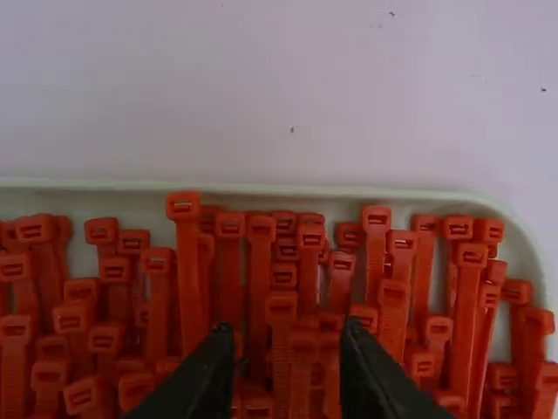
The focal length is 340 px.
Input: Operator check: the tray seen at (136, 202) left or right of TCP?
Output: Left.
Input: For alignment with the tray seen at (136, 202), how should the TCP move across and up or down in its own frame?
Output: 5.0cm left, then 2.7cm up.
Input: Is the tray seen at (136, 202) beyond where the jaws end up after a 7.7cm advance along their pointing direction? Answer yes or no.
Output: No.
